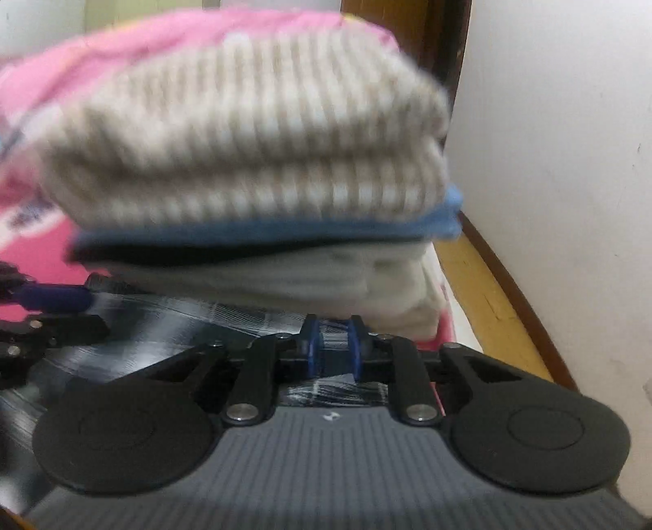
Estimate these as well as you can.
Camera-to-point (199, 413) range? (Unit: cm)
5.2

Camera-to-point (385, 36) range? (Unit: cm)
53.8

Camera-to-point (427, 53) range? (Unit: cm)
193.1

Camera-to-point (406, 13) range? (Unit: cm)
171.3

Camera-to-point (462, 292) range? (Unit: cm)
131.6

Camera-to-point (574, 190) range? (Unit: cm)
81.4

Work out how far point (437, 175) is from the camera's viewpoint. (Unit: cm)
12.5

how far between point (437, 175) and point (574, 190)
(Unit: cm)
109.0

